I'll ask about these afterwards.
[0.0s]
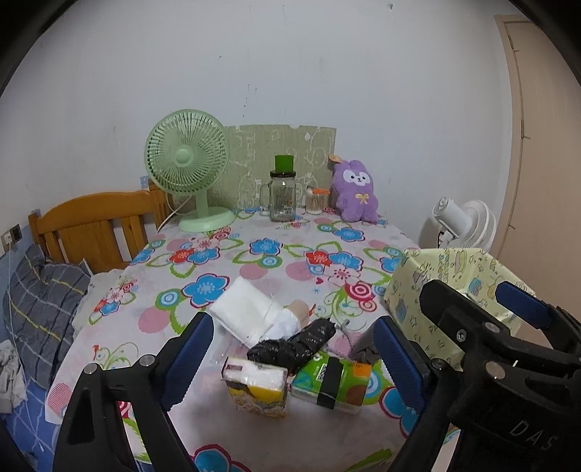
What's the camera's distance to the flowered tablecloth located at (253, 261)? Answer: 44.1 cm
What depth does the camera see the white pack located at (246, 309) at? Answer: 25.2 cm
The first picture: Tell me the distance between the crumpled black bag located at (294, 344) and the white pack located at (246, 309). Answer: 7.4 cm
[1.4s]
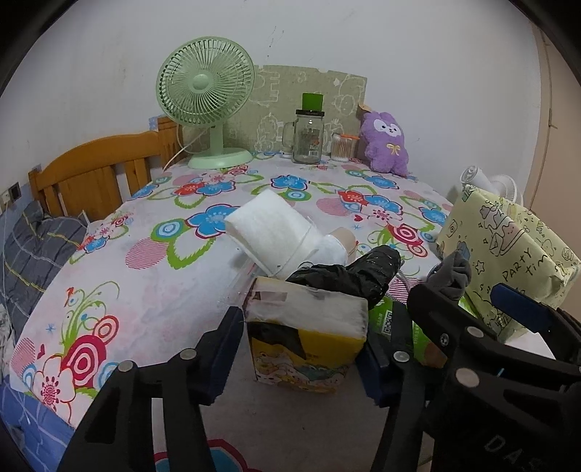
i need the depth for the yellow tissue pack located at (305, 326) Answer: 8.0 cm
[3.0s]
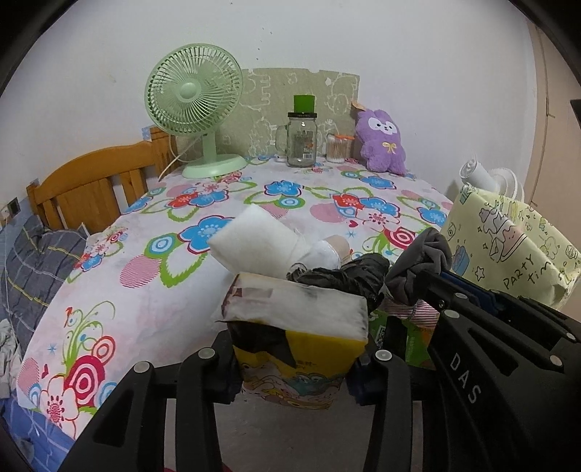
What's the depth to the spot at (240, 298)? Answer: 7.3 cm
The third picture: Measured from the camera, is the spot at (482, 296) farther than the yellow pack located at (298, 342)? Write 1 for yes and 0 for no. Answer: 1
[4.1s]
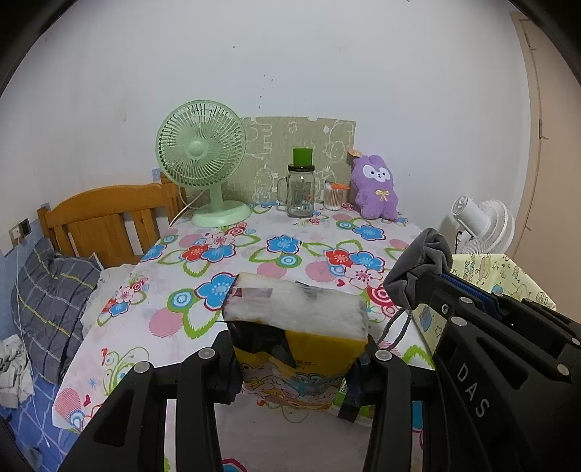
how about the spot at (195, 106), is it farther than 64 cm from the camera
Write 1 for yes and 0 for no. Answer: 0
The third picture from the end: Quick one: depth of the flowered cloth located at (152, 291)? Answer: 17.8 cm
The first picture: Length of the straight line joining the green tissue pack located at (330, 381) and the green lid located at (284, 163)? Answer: 53.4 cm
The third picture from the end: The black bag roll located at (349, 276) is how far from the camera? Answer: 13.2 cm
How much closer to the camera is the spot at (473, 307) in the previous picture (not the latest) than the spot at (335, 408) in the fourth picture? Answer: 9.3 cm
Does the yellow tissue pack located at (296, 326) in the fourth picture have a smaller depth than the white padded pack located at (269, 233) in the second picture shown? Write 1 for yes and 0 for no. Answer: 1
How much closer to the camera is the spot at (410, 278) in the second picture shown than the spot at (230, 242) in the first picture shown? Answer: 30.6 cm
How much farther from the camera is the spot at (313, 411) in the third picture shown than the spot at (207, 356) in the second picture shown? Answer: 4.2 cm
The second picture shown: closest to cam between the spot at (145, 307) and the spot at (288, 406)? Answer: the spot at (288, 406)
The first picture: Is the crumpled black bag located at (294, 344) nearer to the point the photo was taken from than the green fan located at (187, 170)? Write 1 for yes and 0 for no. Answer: 1
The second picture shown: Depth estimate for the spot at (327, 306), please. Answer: 8.7 cm
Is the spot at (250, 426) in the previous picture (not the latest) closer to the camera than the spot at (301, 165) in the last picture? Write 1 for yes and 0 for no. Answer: 1
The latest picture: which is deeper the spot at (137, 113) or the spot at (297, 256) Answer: the spot at (137, 113)
